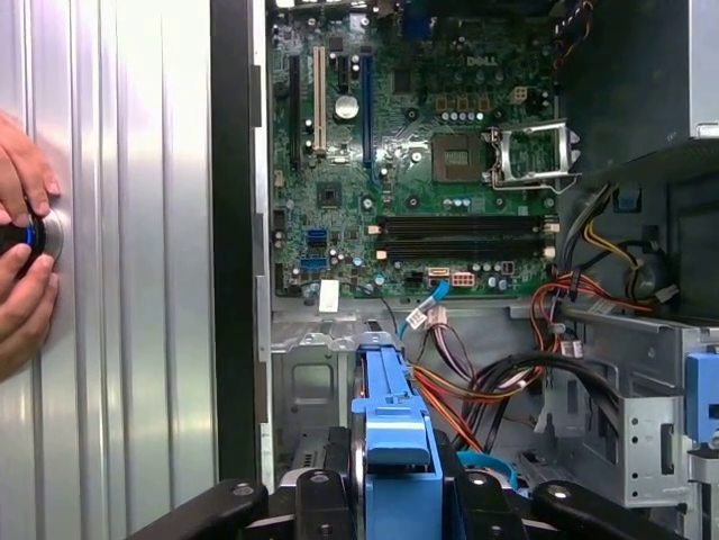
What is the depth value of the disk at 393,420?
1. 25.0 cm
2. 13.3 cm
2
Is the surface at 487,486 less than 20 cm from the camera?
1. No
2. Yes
2
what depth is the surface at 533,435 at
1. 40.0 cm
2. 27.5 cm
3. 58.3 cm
1
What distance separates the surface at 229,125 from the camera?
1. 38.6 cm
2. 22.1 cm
2
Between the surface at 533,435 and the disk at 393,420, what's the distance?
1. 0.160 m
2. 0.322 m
2
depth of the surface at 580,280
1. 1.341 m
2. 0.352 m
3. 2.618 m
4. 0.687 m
2
